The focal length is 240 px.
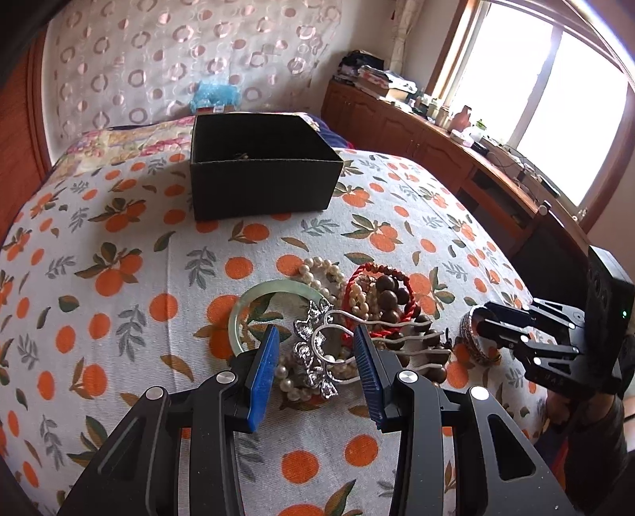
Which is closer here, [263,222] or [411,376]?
[411,376]

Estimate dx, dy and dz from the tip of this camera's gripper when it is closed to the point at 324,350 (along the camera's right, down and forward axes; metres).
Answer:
(0.004, 0.011, 0.004)

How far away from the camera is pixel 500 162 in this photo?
1.09 meters

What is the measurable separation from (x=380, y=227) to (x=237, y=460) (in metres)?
0.23

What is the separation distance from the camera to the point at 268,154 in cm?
27.2

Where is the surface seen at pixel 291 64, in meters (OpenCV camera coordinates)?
(-0.202, -1.637, 1.427)

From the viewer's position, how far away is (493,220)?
0.99 metres

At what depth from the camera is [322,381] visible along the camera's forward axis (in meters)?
0.12

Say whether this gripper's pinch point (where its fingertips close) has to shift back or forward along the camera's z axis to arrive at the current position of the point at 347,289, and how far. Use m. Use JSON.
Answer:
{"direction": "forward", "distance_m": 0.033}

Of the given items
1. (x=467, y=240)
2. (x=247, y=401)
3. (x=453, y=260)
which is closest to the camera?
(x=247, y=401)

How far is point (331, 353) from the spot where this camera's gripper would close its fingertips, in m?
0.02

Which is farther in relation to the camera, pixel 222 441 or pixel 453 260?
pixel 453 260

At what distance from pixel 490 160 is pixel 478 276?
143.6cm

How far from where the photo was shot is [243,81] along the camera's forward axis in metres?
1.43

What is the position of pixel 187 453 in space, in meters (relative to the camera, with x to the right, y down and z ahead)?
(-0.069, 0.097, 0.088)

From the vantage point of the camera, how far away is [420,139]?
1212 mm

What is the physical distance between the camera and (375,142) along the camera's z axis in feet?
4.98

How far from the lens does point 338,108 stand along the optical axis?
172.8cm

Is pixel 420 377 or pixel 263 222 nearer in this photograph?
pixel 420 377

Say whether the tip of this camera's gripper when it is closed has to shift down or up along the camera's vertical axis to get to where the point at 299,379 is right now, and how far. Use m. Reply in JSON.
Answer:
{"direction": "down", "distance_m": 0.023}

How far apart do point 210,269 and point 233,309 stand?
0.133 feet

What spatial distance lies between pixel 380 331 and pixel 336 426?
64 millimetres

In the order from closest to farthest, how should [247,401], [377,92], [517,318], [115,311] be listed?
[247,401] < [115,311] < [517,318] < [377,92]

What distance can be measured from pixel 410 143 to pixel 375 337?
1504mm

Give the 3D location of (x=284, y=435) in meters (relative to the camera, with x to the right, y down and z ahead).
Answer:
(-0.018, 0.090, 0.110)

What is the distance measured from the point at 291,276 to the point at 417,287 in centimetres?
11.2

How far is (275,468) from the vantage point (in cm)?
9.6
